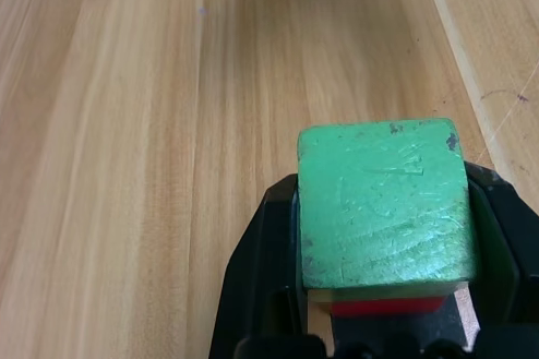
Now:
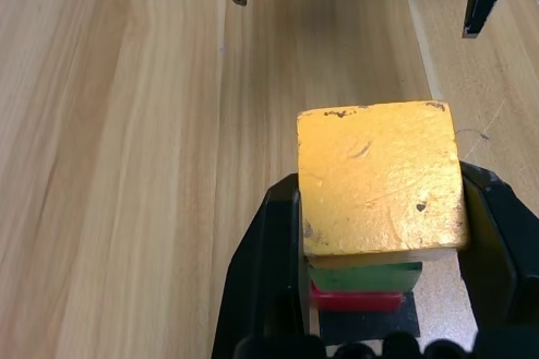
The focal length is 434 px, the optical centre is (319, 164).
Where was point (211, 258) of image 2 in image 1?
[188, 254]
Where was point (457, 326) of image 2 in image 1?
hidden
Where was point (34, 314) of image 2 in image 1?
out of view
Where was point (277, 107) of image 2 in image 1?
[269, 73]
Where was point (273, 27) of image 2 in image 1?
out of view
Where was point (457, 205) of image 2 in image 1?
moved
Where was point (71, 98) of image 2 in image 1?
[17, 70]
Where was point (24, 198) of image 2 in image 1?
out of view
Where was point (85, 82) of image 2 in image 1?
[35, 51]
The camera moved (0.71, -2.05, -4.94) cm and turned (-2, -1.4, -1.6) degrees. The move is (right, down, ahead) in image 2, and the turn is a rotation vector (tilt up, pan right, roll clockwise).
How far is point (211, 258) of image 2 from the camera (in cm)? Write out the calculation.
Match in image 1: (188, 254)
Lens distortion: small
Corrected for the turn = (188, 254) rotated by (2, 1.4, 1.6) degrees = (198, 234)
Disparity in y = 234 − 258 = -24 px
Pixels from centre = 234 − 164 = 70 px
Depth = (focal length × move down − pixels from centre × move ahead) ÷ disparity = (434 × (-2.05) − 70 × (-4.94)) ÷ (-24) = (-889.7 − (-345.8)) ÷ (-24) = -543.9 ÷ (-24) = 22.7 cm
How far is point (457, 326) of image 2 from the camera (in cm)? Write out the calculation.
Match in image 1: hidden, so can't triangulate
Estimated depth ≈ 20.8 cm
